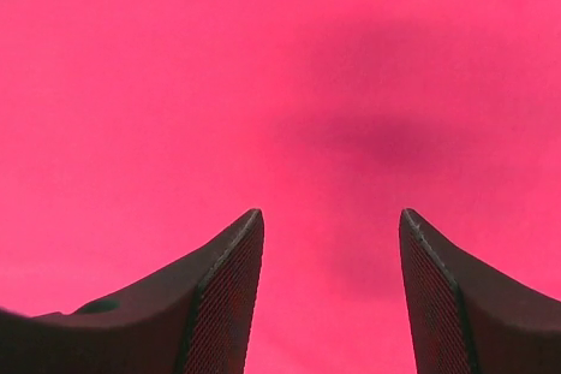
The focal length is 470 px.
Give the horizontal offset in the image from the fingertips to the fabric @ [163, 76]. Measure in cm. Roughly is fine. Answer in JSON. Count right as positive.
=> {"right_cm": -9}
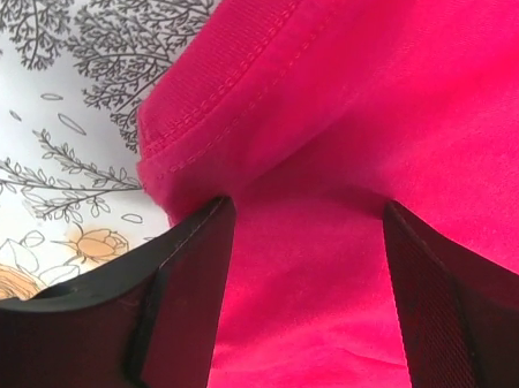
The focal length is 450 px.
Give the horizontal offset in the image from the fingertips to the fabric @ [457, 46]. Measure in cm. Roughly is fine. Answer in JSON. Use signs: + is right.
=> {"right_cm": 4}
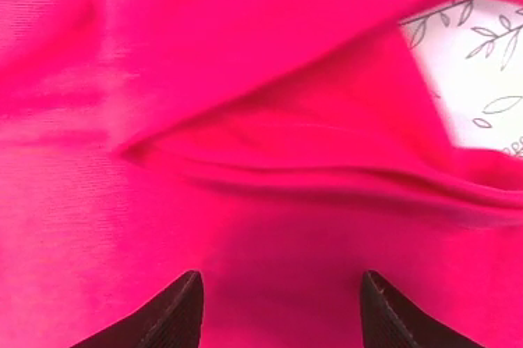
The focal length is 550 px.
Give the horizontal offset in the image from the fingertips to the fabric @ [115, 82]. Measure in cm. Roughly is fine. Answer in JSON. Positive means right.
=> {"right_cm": -4}
